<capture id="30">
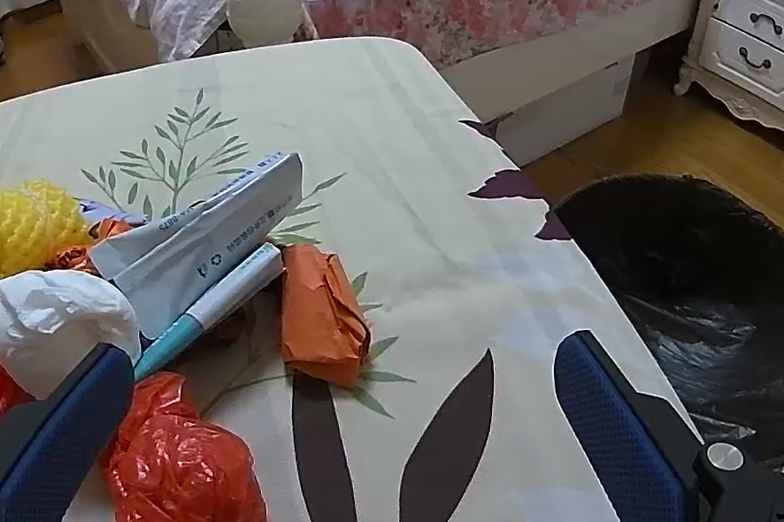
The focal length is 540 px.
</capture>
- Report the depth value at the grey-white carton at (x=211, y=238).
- 0.205 metres
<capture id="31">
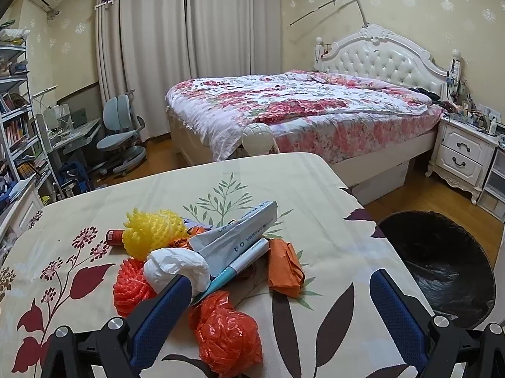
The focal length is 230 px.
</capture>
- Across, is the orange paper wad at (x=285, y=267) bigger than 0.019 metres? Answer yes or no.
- yes
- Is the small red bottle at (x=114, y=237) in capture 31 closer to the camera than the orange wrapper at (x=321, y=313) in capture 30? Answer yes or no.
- no
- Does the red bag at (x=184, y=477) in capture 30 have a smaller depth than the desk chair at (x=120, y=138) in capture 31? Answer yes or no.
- yes
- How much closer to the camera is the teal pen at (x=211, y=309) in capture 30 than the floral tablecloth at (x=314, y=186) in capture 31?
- 0.170 metres
